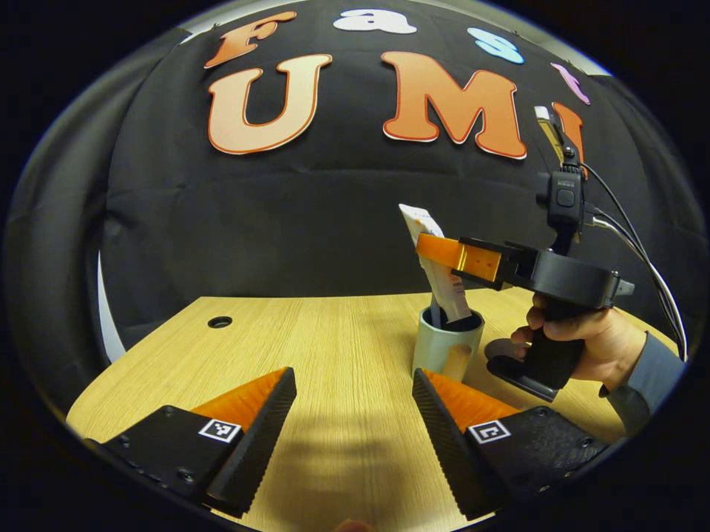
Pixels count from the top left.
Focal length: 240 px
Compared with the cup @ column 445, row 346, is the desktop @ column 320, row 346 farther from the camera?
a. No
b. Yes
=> b.
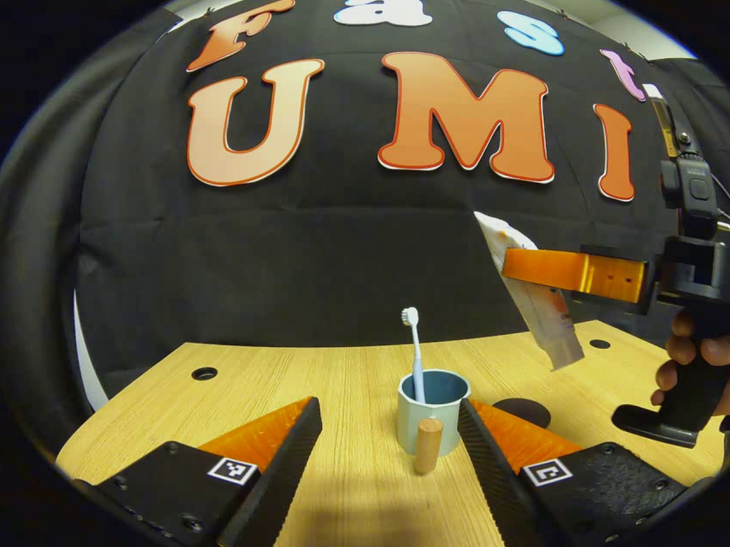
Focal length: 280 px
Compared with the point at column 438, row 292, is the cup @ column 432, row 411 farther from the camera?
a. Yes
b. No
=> b.
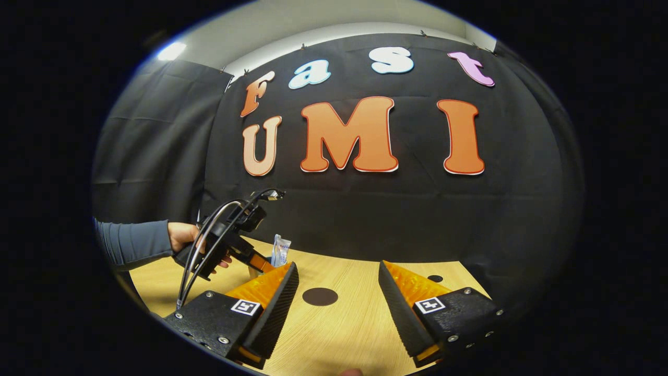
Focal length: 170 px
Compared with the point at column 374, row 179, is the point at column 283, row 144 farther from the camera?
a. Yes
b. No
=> a.
